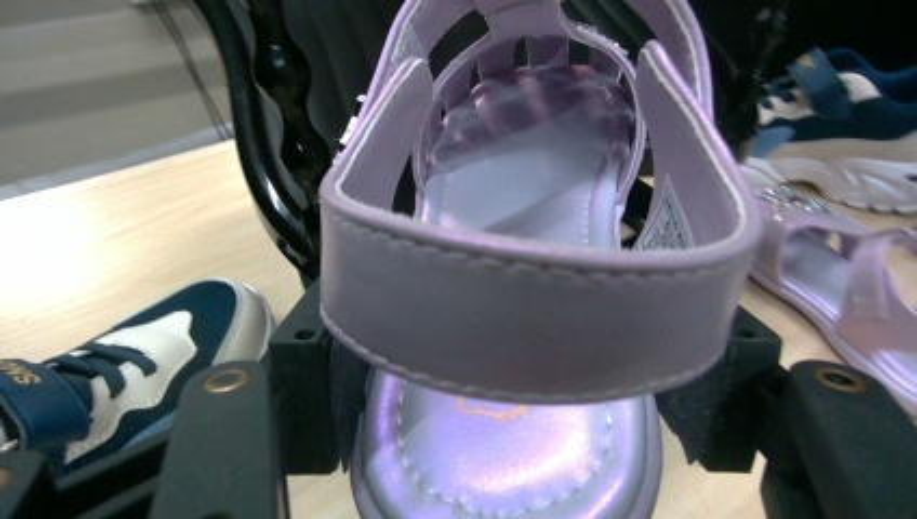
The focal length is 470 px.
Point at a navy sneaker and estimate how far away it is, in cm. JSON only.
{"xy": [835, 143], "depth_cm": 36.9}
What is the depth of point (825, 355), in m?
0.27
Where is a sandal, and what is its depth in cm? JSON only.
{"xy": [881, 336], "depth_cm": 23.5}
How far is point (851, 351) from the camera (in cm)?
25.4
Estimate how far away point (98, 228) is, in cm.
36.3
